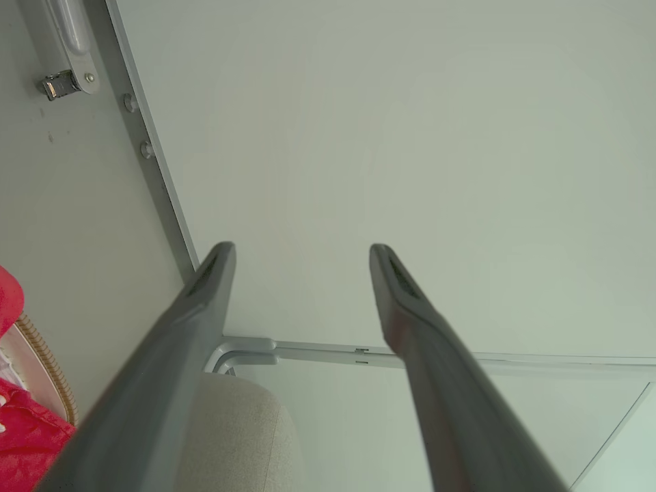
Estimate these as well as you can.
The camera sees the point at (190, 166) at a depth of 660 mm.
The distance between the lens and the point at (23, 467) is 310 mm.
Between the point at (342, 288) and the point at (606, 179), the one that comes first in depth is the point at (606, 179).
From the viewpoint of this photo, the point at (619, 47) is 482 mm away.
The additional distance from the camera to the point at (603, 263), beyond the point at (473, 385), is 620 mm.
